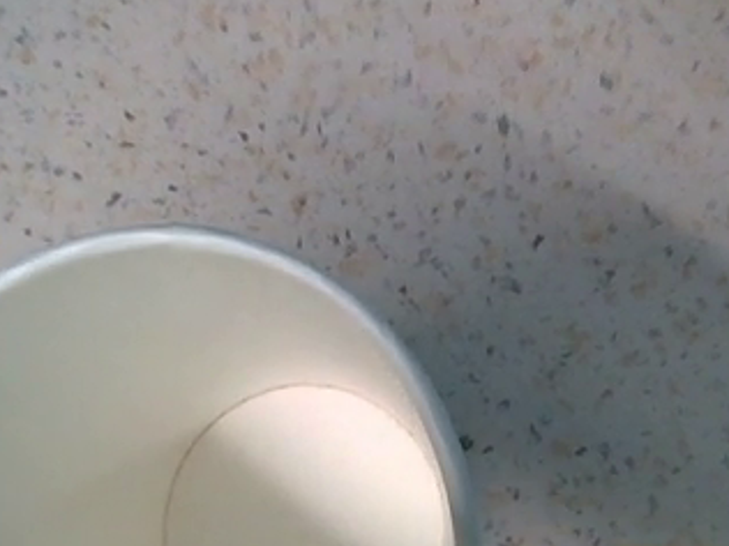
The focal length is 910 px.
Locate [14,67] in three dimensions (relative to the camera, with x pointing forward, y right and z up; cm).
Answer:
(24.1, -9.0, 5.3)

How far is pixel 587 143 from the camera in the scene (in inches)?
8.16

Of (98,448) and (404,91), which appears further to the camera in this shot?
(404,91)

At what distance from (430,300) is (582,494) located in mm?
54

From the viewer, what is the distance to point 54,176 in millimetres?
231

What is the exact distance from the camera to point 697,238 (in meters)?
0.20

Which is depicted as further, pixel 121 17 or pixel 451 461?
pixel 121 17

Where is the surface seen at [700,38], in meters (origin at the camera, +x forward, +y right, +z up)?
(0.208, 0.080, 0.056)

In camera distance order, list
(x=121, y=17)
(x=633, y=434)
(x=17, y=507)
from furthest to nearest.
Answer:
(x=121, y=17) → (x=633, y=434) → (x=17, y=507)

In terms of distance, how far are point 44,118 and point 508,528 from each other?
0.501 feet

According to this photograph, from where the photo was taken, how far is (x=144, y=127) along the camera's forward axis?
0.23 meters

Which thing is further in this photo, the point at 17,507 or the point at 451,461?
the point at 17,507

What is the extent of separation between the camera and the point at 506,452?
0.20m

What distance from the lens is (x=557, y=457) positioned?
0.636ft

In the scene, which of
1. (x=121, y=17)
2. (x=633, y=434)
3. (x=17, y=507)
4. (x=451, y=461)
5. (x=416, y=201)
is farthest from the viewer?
(x=121, y=17)

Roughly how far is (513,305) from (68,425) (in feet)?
0.32

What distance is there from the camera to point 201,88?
229 mm

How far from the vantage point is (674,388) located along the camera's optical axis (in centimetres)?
19.2

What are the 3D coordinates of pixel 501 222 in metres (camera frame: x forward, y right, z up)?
(0.207, 0.032, 0.012)

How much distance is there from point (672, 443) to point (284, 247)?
0.10m

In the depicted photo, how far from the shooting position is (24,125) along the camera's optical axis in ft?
0.78

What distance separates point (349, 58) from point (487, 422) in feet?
0.31

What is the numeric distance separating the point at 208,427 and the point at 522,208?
3.44 inches
